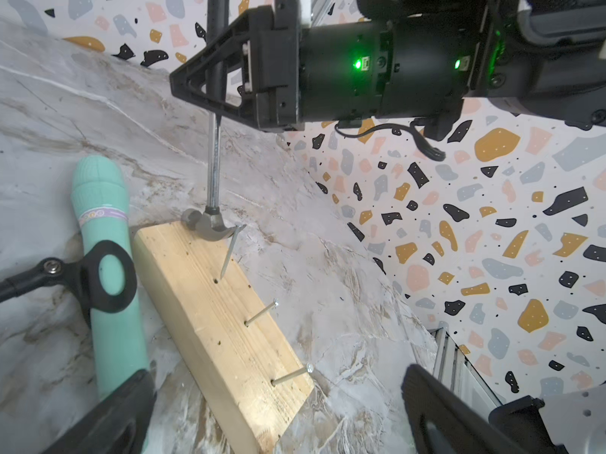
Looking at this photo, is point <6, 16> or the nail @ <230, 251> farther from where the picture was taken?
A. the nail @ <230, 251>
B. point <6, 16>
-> B
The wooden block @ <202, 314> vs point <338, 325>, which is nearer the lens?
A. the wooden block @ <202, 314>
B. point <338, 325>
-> A
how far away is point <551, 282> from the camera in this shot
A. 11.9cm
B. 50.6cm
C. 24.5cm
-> B
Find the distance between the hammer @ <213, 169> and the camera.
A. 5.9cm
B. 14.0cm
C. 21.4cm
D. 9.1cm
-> C
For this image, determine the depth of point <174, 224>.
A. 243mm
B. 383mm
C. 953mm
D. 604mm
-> A
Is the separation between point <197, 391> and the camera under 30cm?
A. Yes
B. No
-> A
